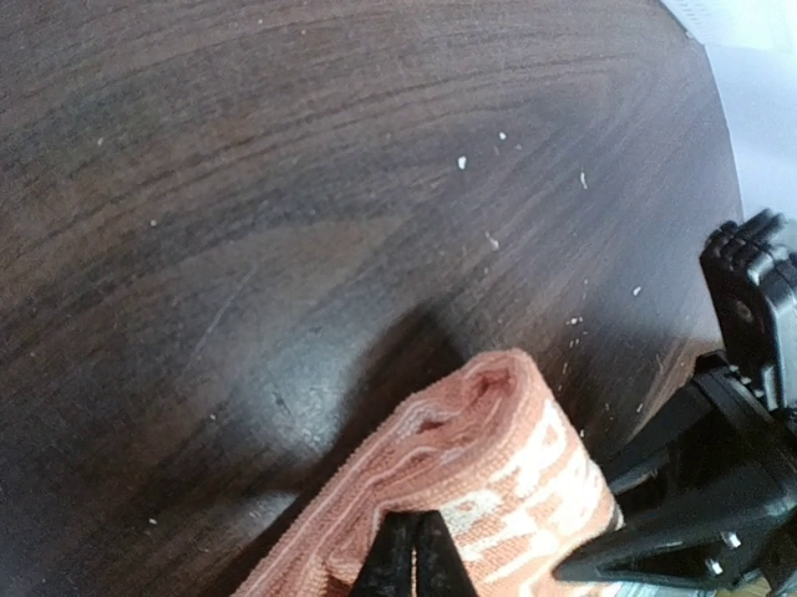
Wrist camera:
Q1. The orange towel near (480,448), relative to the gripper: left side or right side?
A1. right

